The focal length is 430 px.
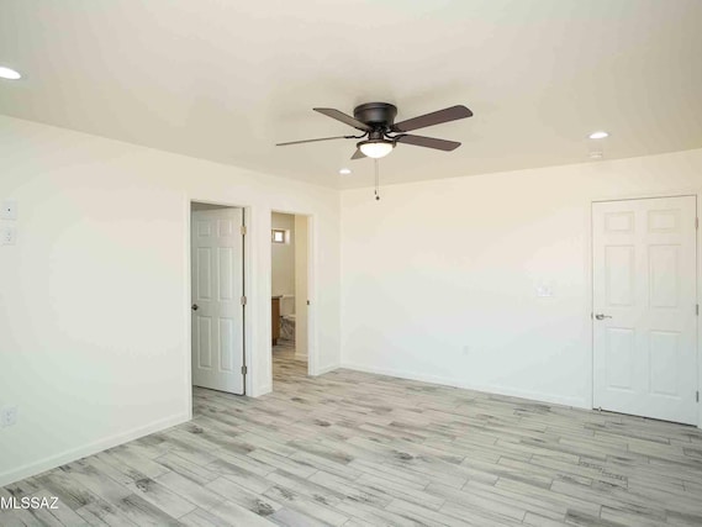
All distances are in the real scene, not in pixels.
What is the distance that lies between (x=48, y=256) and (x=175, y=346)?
1.33 metres

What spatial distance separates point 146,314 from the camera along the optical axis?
372 cm

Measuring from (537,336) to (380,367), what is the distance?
2041mm

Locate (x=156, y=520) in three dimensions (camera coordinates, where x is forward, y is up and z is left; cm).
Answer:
(249, -151, 115)

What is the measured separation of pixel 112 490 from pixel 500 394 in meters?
3.85

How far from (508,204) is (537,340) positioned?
4.99 ft

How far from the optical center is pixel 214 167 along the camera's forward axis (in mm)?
4263

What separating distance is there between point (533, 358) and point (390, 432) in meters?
1.92

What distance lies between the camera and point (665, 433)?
375 centimetres

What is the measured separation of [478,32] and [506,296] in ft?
11.4

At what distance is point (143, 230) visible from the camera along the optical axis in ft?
12.1

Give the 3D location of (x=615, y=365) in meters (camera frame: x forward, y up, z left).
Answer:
(4.27, -1.02, -2.62)

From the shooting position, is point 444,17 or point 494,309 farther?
point 494,309

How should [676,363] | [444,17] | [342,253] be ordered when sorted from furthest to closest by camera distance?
[342,253] > [676,363] > [444,17]

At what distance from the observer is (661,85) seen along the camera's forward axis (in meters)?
2.44

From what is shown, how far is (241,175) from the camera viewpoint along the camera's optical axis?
4.56 metres

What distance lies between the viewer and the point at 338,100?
260cm

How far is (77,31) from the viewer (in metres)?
1.82

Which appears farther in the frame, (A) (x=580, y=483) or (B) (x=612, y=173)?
(B) (x=612, y=173)

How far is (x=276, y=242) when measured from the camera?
9.01 m

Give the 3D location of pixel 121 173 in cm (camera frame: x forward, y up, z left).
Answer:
(352, 75, 191)

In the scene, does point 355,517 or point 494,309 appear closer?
point 355,517

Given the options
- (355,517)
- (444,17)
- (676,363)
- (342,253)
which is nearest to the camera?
(444,17)
